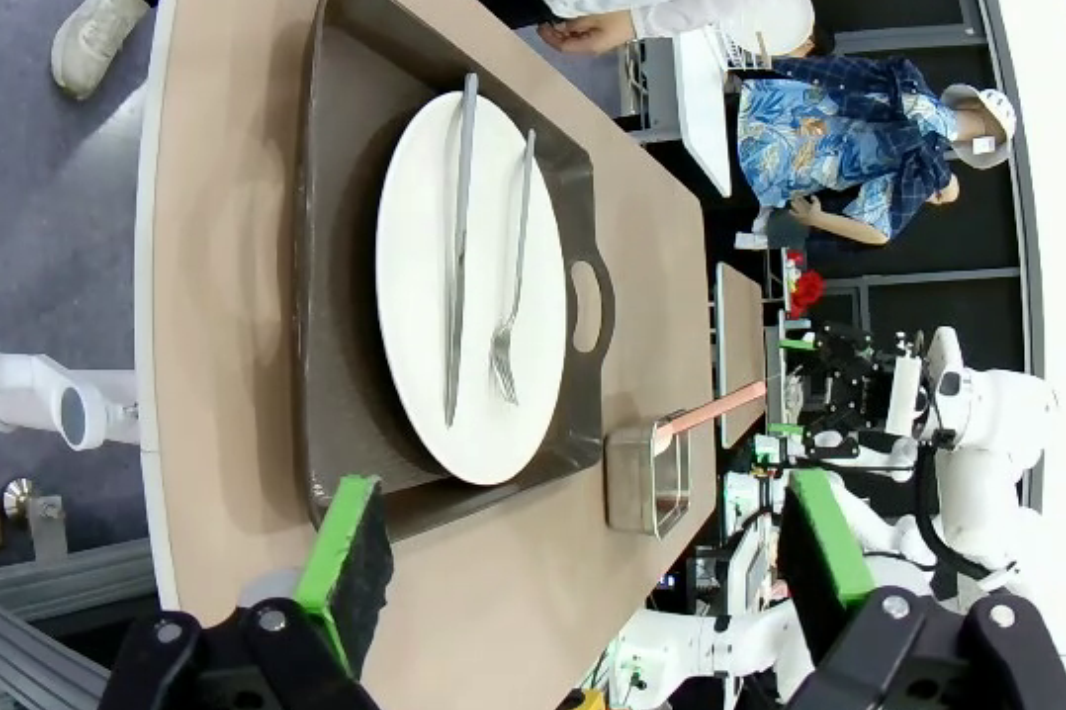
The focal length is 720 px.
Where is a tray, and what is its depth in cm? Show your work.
Pixel: (376, 64)
Opposite edges: (454, 48), (454, 519)
Size in the image = 519 - 48 = 471 px
Physical size ≈ 28.5 cm
Distance from the camera = focal length * physical size / size in the image = 720 * 28.5 / 471 = 43.6 cm
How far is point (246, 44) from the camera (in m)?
0.299
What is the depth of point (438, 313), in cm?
42.0
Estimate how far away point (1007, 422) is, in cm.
67.3
